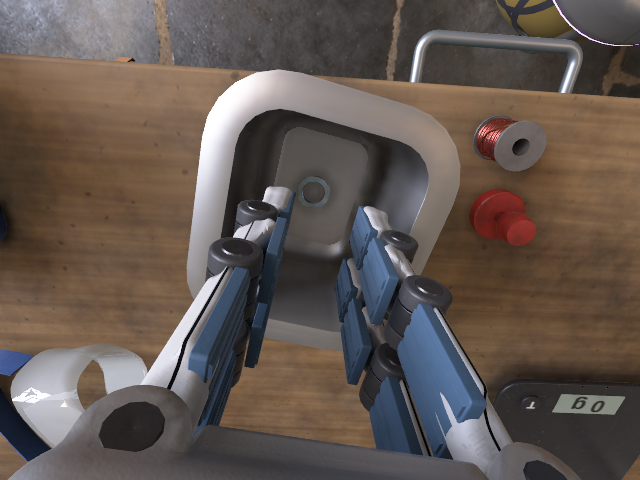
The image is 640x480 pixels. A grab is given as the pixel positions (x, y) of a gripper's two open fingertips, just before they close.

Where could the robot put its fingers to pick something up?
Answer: [[479, 176], [521, 98]]

